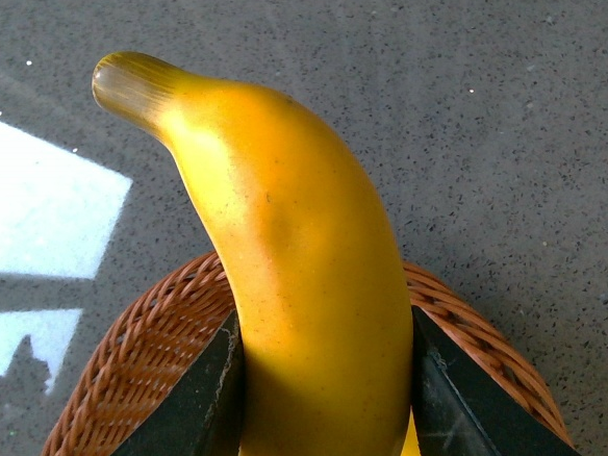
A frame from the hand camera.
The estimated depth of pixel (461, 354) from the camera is 8.2 cm.
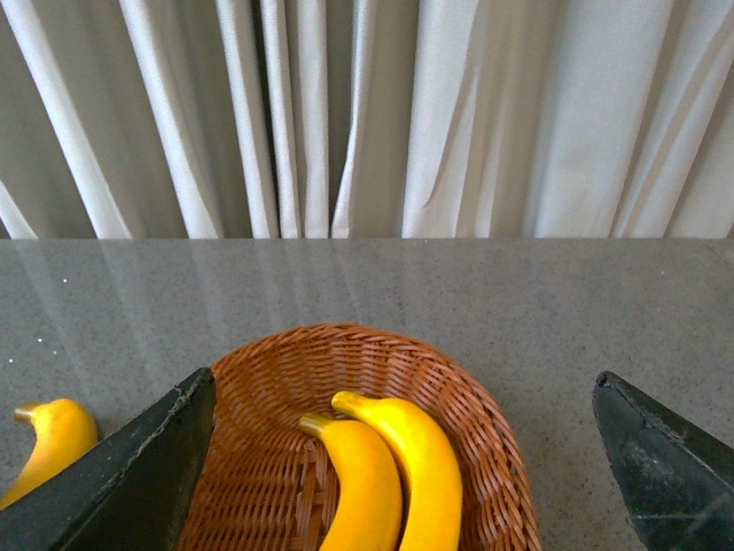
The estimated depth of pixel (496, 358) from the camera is 43.5 cm.
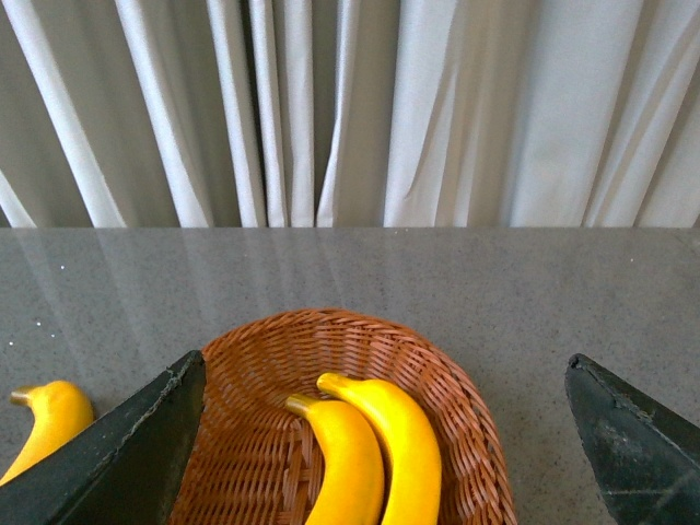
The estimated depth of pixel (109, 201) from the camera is 63.1 cm.
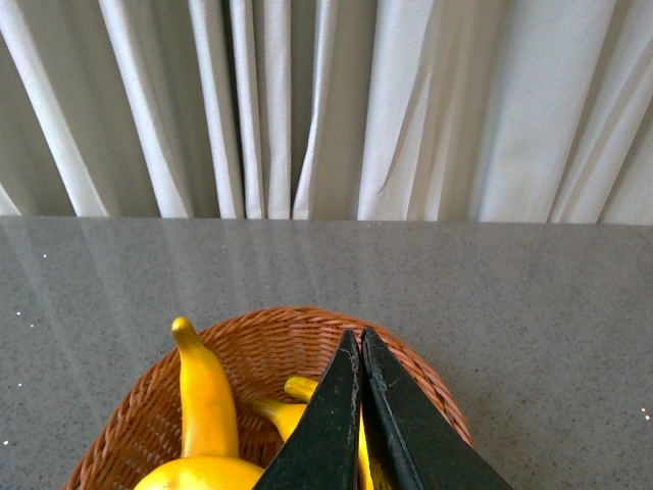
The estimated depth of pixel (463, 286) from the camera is 48.7 cm.
